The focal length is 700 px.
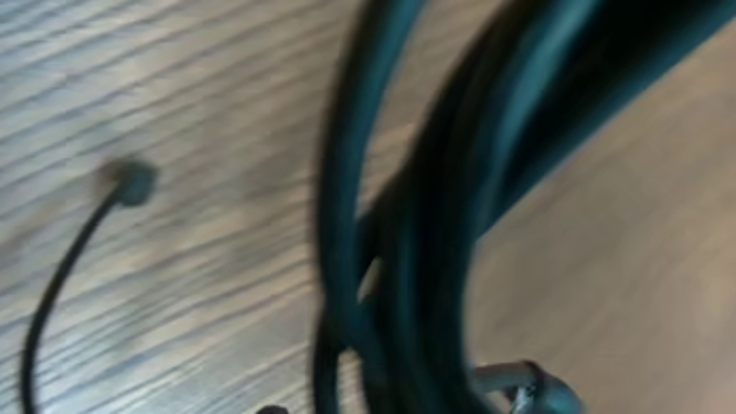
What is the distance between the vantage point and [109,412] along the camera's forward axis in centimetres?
26.1

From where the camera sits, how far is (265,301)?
0.969 ft

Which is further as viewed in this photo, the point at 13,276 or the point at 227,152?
the point at 227,152

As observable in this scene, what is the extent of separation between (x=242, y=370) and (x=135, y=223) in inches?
3.05

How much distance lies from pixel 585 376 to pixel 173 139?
30.9cm

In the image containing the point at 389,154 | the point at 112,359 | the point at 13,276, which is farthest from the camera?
the point at 389,154

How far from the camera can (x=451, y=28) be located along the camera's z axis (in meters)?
0.342

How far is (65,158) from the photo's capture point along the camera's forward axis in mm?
243

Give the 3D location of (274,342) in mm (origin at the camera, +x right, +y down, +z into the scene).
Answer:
(-40, 58, 300)

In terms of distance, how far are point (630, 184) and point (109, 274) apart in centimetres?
33.4

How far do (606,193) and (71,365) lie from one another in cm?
32.4

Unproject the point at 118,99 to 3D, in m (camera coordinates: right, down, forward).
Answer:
(-0.088, -0.038, 0.251)

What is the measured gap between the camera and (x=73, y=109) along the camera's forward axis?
24.3 centimetres

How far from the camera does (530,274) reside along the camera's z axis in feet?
1.306

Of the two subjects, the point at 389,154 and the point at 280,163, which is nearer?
the point at 280,163

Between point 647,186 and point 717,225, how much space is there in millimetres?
110

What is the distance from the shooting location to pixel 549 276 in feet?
1.343

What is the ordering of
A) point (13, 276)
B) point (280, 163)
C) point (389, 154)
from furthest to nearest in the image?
point (389, 154)
point (280, 163)
point (13, 276)

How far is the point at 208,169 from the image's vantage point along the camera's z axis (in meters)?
0.274

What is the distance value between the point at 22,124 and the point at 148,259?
0.210ft

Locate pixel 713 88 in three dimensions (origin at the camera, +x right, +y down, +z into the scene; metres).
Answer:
(0.262, -0.090, 0.507)

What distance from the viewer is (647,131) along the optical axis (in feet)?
1.504

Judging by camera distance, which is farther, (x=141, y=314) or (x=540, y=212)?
(x=540, y=212)
